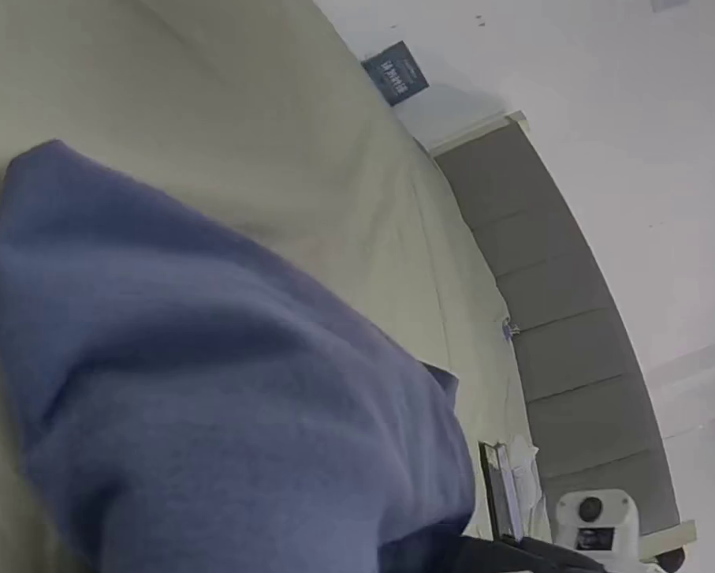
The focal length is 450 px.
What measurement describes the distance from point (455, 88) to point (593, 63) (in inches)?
18.56

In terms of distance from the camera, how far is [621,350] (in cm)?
87.5

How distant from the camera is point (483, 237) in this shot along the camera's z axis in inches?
44.79

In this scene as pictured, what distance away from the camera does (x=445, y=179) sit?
1.252 m

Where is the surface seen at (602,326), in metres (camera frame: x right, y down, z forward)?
(0.547, 0.064, 0.915)

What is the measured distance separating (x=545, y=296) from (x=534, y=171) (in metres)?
0.378

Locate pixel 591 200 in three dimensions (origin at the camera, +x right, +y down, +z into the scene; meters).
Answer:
(0.972, -0.386, 1.722)

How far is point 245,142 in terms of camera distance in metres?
0.234

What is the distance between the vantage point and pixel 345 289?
0.925 ft

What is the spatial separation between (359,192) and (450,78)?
1.013m

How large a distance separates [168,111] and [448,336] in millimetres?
425

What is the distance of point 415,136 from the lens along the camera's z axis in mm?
1380

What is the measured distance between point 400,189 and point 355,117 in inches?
4.33

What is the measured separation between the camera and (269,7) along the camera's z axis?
0.431 m

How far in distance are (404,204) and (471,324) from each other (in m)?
0.236

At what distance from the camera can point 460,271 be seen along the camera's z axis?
31.23 inches

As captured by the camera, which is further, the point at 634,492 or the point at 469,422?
the point at 634,492

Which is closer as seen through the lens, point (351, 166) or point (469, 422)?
point (351, 166)

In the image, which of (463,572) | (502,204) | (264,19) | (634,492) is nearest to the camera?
(463,572)

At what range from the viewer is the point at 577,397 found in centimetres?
86.6

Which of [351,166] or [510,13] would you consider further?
[510,13]

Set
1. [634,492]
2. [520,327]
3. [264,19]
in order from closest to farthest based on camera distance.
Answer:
[264,19]
[634,492]
[520,327]

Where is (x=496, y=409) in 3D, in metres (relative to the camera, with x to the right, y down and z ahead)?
(0.229, 0.188, 0.689)
